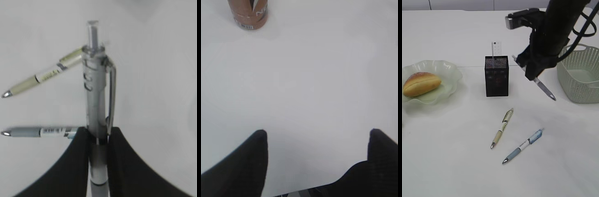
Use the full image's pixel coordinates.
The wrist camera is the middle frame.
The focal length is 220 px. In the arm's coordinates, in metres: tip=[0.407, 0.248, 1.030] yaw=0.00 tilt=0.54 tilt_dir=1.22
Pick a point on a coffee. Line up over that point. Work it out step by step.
Coffee: pixel (248, 6)
Going straight down, the gripper lands at: (285, 125)
Error right in the image ≈ -0.060 m
Error up in the image ≈ 0.164 m
Image right, in the arm's axes = (cos(yaw), sin(yaw)) = (cos(0.00), sin(0.00)) = (1.000, 0.000)
Image up, in the arm's axes = (-sin(yaw), cos(yaw)) = (0.000, 1.000)
Move = error right × image right + error up × image up = -0.060 × (1.000, 0.000) + 0.164 × (0.000, 1.000) = (-0.060, 0.164) m
Target = tip + move = (0.407, 0.248) + (-0.060, 0.164) = (0.347, 0.412) m
Length of the move = √((-0.060)² + 0.164²) = 0.175 m
Already lined up (within 0.02 m)? 0.175 ≥ 0.02, so no
